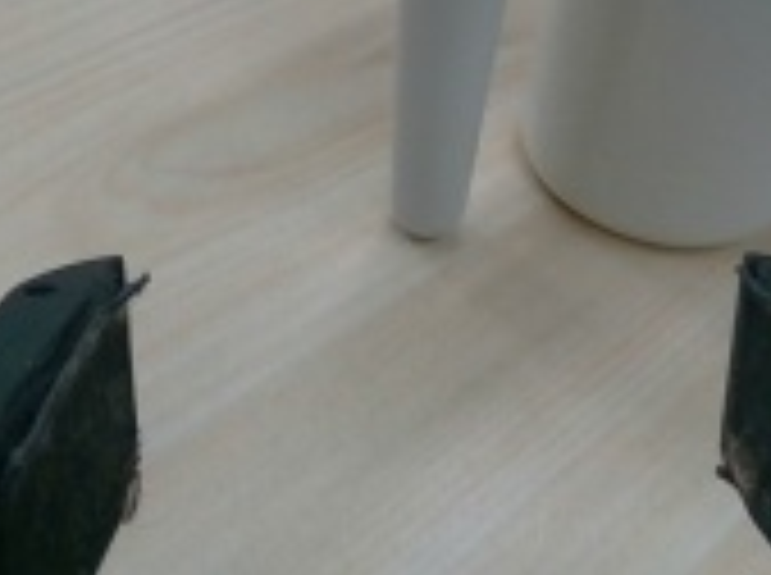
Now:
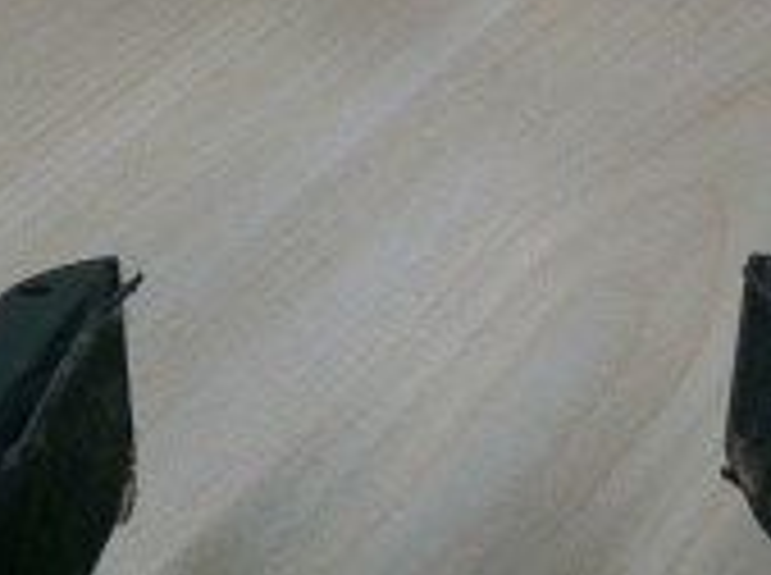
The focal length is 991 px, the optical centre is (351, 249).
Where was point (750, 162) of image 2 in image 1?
out of view
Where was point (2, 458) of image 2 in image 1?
on the gripper
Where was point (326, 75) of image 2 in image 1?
[661, 490]
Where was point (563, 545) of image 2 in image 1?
out of view
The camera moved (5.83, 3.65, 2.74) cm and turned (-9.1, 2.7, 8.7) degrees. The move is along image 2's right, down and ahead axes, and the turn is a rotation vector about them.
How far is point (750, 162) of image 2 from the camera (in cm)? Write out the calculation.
Same point in image 1: out of view, so can't triangulate
Depth ≈ 15.8 cm
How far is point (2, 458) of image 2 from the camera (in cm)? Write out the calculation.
Same point in image 1: it moves with the camera, so can't triangulate
Depth ≈ 6.8 cm
